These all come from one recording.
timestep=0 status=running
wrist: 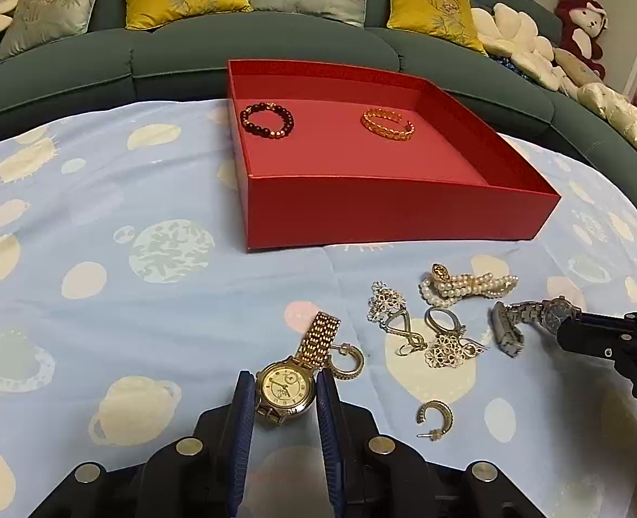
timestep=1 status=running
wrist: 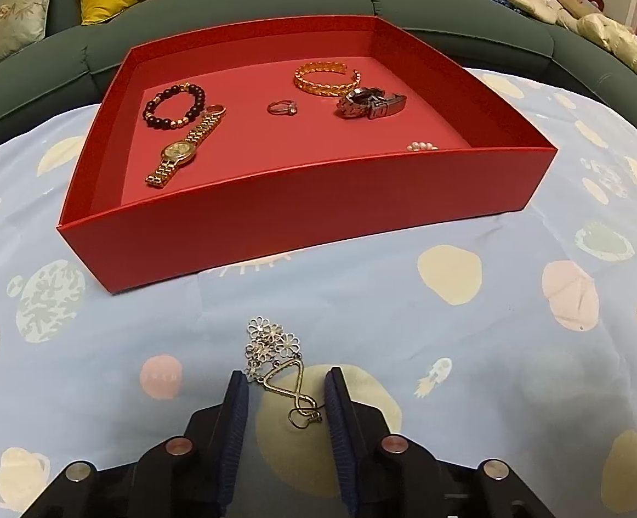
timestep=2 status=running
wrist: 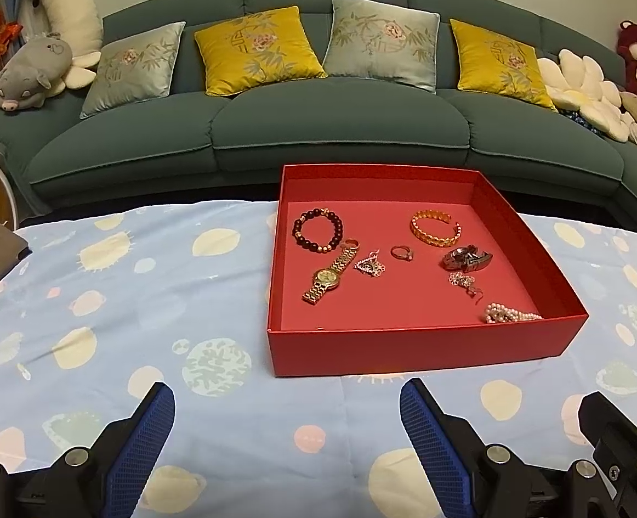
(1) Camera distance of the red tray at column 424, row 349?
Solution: about 20.5 centimetres
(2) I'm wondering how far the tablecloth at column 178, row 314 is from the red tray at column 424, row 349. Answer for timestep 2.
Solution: about 19.7 centimetres
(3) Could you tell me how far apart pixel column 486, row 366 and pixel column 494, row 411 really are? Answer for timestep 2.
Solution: about 3.8 centimetres
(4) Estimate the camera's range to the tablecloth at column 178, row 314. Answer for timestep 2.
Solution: about 26.6 centimetres
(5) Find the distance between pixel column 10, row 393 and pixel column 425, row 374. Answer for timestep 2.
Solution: about 34.4 centimetres
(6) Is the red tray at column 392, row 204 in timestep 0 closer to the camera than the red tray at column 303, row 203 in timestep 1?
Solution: no
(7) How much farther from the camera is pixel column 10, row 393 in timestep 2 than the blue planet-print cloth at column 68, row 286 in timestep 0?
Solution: 3.1 centimetres
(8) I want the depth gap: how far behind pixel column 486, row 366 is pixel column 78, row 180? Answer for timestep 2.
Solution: about 63.1 centimetres
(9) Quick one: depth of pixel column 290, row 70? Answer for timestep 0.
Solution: about 33.0 centimetres
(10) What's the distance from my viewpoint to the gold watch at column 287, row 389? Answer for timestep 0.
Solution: about 12.8 centimetres
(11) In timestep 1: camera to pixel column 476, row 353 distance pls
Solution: about 13.0 centimetres
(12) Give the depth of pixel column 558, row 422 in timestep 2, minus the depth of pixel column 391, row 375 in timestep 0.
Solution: 2.9 centimetres
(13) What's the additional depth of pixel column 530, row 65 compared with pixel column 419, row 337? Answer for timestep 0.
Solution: about 87.4 centimetres
